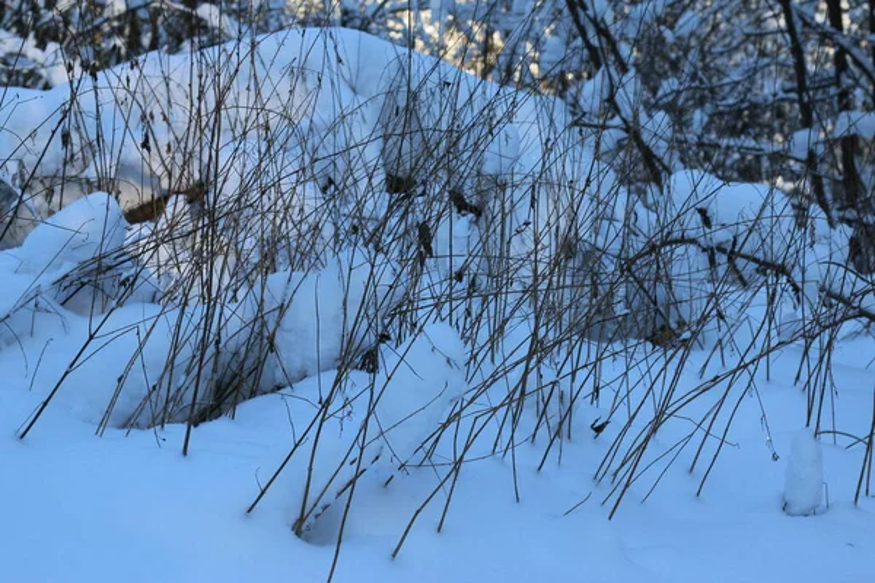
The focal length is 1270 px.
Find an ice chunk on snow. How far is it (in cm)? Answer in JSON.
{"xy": [804, 475], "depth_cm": 234.4}
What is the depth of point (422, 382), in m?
2.203
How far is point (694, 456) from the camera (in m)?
2.618
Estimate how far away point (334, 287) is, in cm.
268.4
